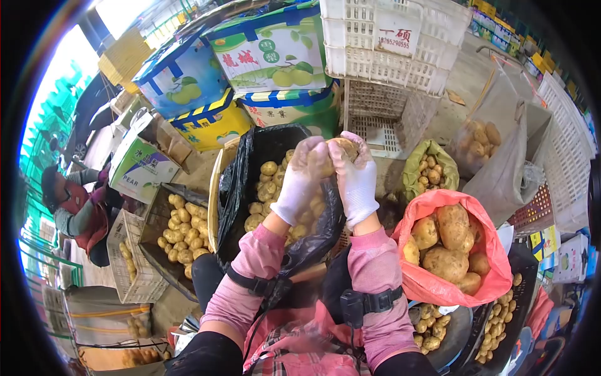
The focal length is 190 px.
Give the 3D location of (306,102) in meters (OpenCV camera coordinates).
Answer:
(-0.013, -0.419, 0.731)

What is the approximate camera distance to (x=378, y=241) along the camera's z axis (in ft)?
0.938

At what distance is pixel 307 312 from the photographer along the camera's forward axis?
1.945 feet

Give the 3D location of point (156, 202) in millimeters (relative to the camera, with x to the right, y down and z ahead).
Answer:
(-853, -2, 825)

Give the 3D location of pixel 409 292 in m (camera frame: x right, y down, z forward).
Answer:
(0.234, 0.209, 0.368)

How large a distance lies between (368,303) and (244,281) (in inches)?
8.41

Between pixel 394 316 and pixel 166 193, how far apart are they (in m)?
1.184

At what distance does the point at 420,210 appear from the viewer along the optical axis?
1.267 ft

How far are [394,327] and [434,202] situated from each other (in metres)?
0.248

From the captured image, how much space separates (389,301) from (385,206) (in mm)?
583

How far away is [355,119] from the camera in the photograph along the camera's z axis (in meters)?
1.005

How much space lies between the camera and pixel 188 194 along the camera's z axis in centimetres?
76.6

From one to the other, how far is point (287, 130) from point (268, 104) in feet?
0.930

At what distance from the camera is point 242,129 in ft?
3.164

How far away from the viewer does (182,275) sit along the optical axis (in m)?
0.703

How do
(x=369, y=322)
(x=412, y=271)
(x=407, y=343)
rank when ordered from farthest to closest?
(x=412, y=271), (x=369, y=322), (x=407, y=343)

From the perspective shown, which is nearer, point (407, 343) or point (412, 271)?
point (407, 343)

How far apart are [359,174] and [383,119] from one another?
901 mm

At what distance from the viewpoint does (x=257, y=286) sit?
0.306 meters

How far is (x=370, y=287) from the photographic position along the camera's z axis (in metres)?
0.283

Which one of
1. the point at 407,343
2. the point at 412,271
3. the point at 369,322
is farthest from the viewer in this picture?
the point at 412,271

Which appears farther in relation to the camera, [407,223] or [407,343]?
[407,223]
